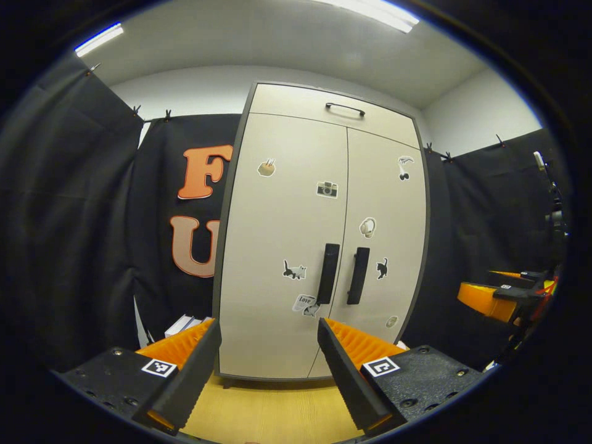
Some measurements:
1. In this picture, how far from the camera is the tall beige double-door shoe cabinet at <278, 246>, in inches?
16.5 inches
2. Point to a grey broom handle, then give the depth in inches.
not in frame
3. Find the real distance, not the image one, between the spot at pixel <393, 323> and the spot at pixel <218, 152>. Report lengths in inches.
44.3 inches
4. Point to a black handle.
<345, 109>
